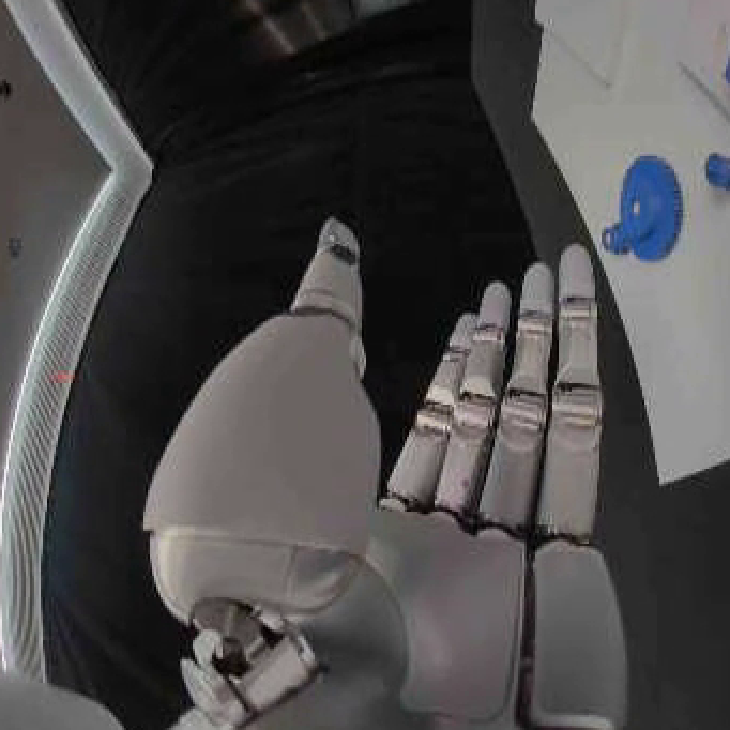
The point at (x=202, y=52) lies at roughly 97 centimeters from the camera.
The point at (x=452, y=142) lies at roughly 87 centimeters from the camera.
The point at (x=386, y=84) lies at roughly 106 centimeters from the camera.
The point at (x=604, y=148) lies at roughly 16 centimeters from the camera.
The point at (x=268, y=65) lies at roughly 106 centimeters from the camera.
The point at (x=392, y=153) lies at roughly 92 centimeters from the camera.
